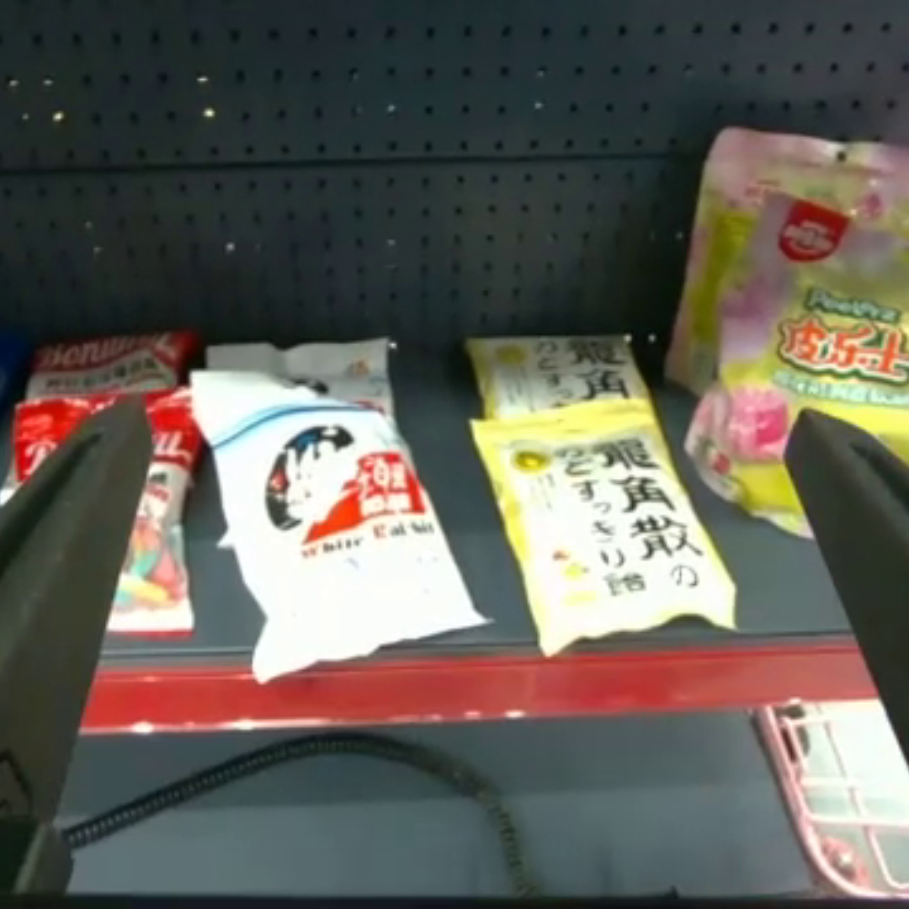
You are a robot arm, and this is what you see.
What's the distance to the white bag seen at (339, 506) from the camera position?
around 47.8 cm
Depth to the yellow bag seen at (602, 516), please.
around 50.7 cm
Verify: width of the white bag seen at (339, 506) > 7 cm?
yes
